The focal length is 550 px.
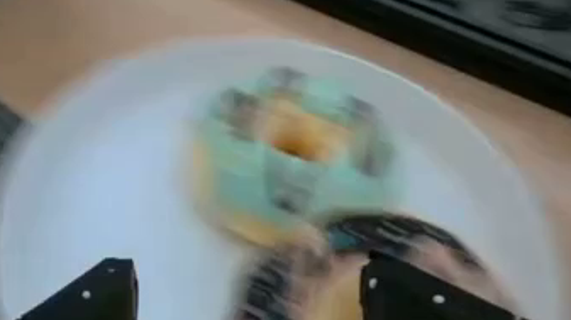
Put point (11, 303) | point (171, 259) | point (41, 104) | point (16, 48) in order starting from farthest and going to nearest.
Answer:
point (16, 48) → point (41, 104) → point (171, 259) → point (11, 303)

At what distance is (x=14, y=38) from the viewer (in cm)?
27.1

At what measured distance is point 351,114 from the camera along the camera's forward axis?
0.761ft

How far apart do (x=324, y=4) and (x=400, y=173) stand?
14.3cm

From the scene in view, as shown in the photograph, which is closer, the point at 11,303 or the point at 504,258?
the point at 11,303

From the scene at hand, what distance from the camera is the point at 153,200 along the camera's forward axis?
206 mm

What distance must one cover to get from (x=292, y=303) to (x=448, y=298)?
0.230 feet

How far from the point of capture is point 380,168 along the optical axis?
218 millimetres

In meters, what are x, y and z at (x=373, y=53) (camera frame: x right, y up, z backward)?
(0.047, 0.059, -0.317)

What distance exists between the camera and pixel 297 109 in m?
0.226

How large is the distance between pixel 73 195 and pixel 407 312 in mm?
143

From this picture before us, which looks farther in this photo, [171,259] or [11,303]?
[171,259]

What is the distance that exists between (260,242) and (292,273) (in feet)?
0.153

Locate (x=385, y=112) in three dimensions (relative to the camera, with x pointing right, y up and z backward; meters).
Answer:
(0.043, 0.021, -0.253)

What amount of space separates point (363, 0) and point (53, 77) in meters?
0.176

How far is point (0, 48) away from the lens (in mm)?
264

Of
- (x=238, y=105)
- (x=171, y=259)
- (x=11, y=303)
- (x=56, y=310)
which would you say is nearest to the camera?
(x=56, y=310)

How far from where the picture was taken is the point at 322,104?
231 mm

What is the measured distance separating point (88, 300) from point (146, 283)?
0.112 m

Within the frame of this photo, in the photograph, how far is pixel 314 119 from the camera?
0.224 m

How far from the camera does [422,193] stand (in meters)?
0.223

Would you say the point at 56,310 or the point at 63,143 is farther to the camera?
the point at 63,143

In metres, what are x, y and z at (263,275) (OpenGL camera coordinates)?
(-0.007, -0.033, -0.158)
